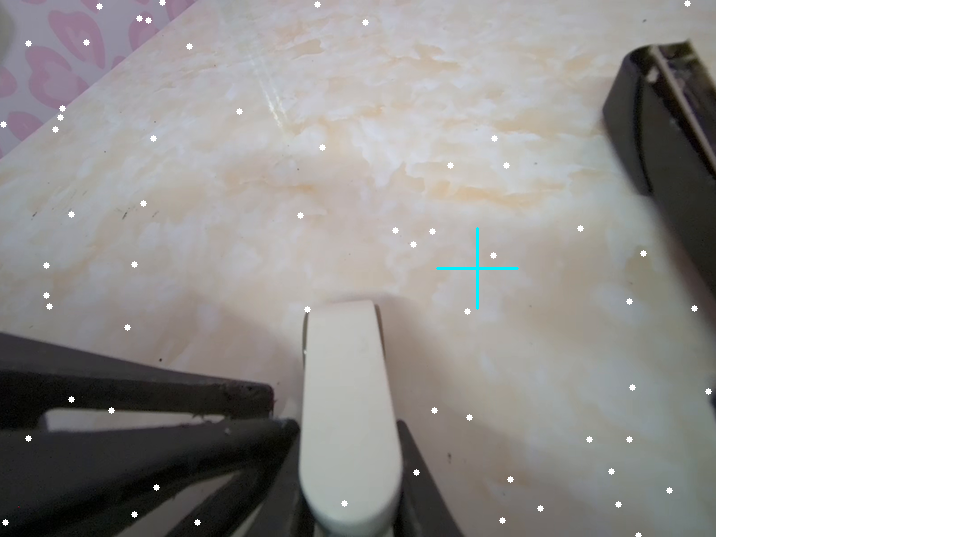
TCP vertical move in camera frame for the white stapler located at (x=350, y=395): Up.
